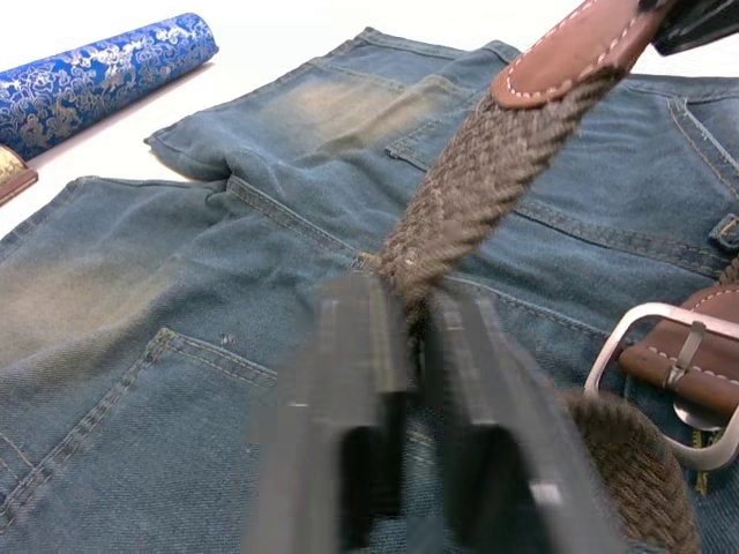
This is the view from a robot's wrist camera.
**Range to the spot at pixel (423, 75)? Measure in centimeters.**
40.3 centimeters

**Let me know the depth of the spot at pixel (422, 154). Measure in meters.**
0.304 meters

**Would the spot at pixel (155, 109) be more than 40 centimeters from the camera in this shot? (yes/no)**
yes

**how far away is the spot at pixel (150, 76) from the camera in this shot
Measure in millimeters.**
496 millimeters

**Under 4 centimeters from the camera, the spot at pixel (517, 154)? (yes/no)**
no

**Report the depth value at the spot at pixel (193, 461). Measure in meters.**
0.176 meters

